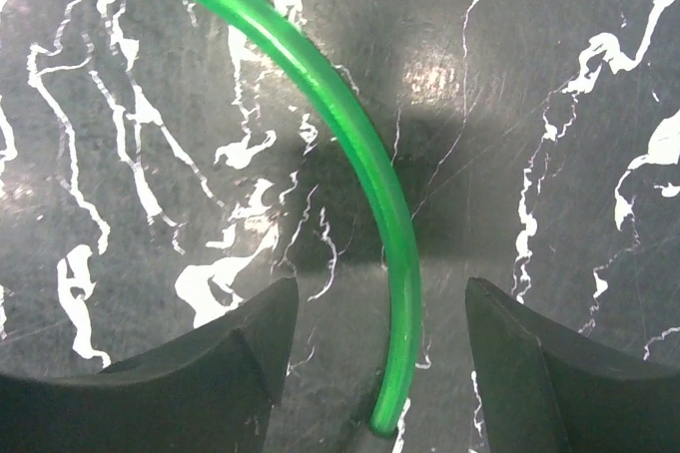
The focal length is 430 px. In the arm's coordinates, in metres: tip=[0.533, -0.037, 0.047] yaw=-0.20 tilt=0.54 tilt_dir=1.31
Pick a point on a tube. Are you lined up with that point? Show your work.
Tube: pixel (306, 65)
Going straight down, the gripper lands at: (364, 253)
Gap right in the picture ~ -0.017 m
Gap up in the picture ~ 0.070 m
Picture right, in the arm's axes = (cos(yaw), sin(yaw)) = (cos(-0.20), sin(-0.20)) = (0.980, -0.199)
Picture up, in the arm's axes = (-sin(yaw), cos(yaw)) = (0.199, 0.980)
Move = gap right * picture right + gap up * picture up = -0.017 * (0.980, -0.199) + 0.070 * (0.199, 0.980) = (-0.003, 0.072) m
Goal = tip + move = (0.533, -0.037) + (-0.003, 0.072) = (0.530, 0.035) m
Length of the move = sqrt((-0.003)**2 + 0.072**2) = 0.072 m
Lined up (within 0.02 m)? 0.072 >= 0.02, so no
